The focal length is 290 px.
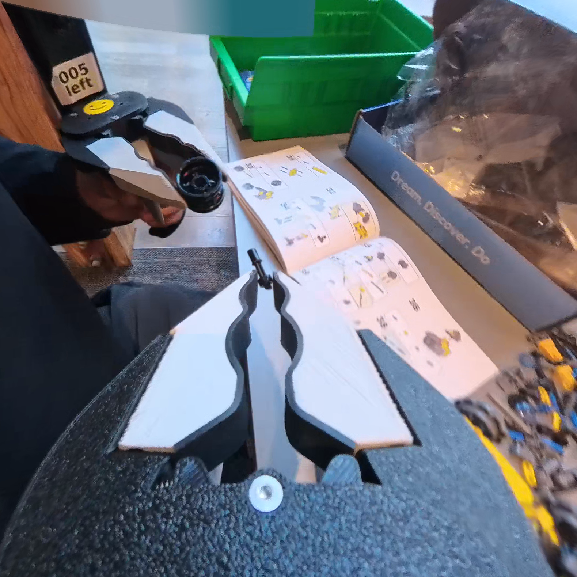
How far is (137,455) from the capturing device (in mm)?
57

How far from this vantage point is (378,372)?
0.082 meters

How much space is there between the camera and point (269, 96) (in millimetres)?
377

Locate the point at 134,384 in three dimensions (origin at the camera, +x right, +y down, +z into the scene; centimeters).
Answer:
(-4.0, 2.5, 7.3)

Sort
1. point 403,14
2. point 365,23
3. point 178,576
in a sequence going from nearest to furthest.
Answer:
point 178,576 < point 403,14 < point 365,23

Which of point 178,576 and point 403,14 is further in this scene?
point 403,14

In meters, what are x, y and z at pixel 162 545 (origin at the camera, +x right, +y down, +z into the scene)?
(-0.020, 0.040, 0.042)

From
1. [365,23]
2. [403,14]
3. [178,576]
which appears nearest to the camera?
[178,576]

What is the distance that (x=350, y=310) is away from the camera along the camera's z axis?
11.36 inches

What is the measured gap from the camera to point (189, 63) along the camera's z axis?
6.506ft

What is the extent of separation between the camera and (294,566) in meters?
0.041

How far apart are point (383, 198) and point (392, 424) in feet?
1.234

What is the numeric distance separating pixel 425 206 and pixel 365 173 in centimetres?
9.9

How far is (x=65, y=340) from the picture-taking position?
217mm

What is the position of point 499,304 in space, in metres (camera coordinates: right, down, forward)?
(0.225, 0.020, 0.334)

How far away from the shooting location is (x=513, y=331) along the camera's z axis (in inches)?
12.47

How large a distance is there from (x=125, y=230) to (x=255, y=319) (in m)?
0.955

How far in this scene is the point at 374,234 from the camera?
352mm

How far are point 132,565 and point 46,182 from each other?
34.9 centimetres

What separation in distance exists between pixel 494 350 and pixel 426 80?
11.74 inches

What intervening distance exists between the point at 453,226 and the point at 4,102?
86.8 cm
